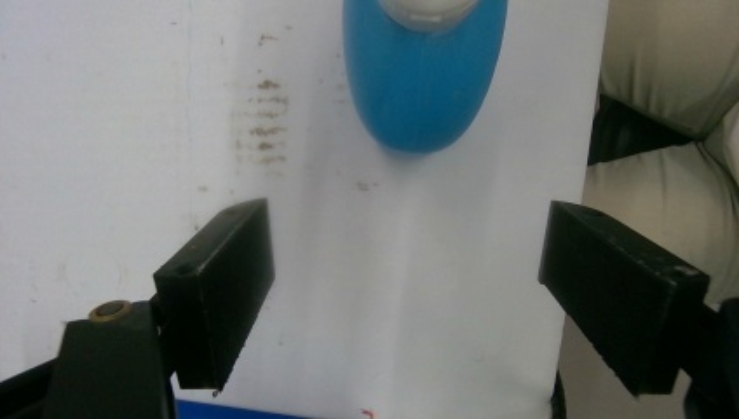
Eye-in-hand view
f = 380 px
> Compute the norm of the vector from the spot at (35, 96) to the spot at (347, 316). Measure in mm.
I get 300 mm.
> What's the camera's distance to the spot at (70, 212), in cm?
About 30.6 cm.
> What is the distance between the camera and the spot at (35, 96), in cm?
Approximately 29.5 cm.
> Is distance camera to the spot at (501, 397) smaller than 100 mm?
No
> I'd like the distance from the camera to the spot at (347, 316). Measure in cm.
30.2 cm, roughly.
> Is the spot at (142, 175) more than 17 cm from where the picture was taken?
Yes
